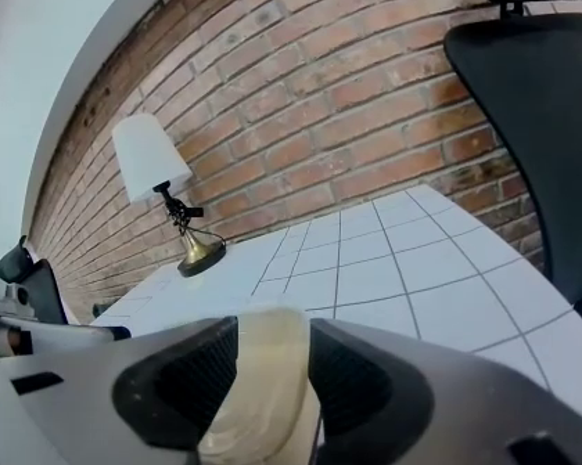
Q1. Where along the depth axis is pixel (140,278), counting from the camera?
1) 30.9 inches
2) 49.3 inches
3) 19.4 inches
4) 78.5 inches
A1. 1) 30.9 inches

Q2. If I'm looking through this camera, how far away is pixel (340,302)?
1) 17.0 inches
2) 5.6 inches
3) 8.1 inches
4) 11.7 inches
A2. 3) 8.1 inches

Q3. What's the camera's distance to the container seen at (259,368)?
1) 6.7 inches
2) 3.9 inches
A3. 1) 6.7 inches

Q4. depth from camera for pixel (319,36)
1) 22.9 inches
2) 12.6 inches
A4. 2) 12.6 inches

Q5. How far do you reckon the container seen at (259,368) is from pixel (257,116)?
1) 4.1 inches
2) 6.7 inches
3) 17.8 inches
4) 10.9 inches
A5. 3) 17.8 inches

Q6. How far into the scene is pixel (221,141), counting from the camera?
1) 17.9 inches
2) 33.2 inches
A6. 1) 17.9 inches

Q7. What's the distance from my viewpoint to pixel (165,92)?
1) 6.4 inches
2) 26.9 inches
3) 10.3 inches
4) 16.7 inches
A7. 4) 16.7 inches

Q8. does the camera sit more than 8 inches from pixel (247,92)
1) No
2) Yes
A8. 2) Yes

